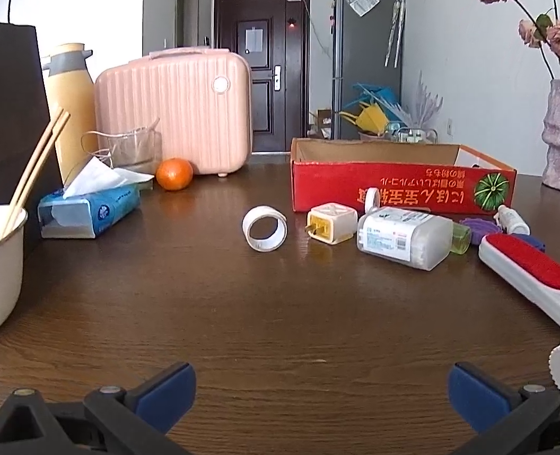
depth at the yellow-white plug cube at (332, 222) = 0.429 m
depth at the red-and-white lint brush at (537, 281) = 0.294 m
depth at the pink case at (174, 108) = 0.702 m
depth at pixel (387, 291) = 0.340 m
depth at pixel (458, 339) = 0.268 m
